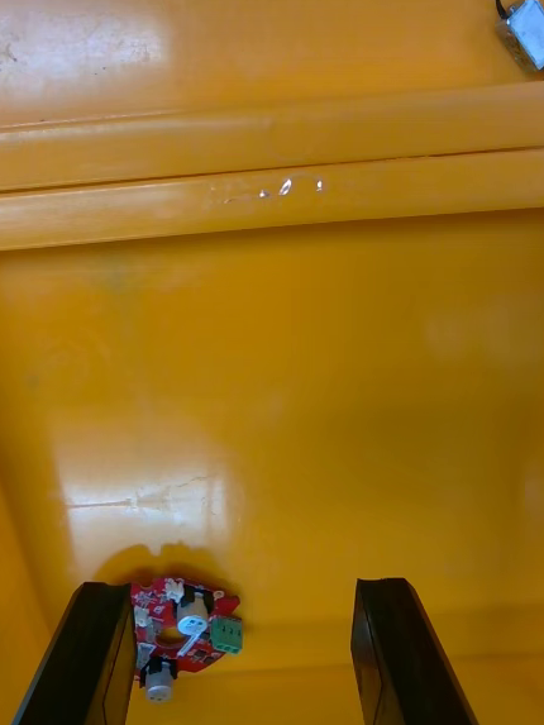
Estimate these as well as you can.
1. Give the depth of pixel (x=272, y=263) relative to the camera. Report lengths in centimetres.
About 20.5 centimetres.
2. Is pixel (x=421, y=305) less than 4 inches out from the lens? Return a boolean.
False
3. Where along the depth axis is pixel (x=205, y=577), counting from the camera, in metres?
The depth is 0.269 metres.
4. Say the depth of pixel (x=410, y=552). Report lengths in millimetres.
Maybe 267 millimetres.
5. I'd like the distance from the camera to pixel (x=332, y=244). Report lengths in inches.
I'd say 8.0 inches.
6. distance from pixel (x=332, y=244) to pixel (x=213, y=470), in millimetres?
It's about 120 millimetres.
